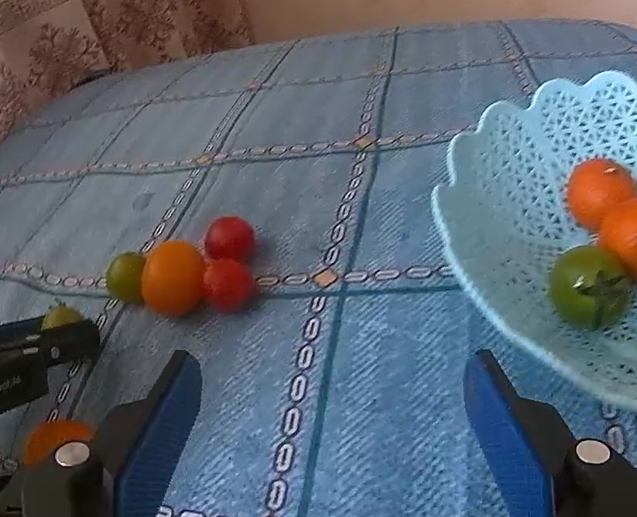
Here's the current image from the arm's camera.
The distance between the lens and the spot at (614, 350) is 16 centimeters.
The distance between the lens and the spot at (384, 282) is 23 centimeters.
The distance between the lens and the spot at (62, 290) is 28 centimeters.
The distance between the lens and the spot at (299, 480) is 17 centimeters.
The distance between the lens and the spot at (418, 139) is 31 centimeters.
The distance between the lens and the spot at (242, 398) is 20 centimeters.
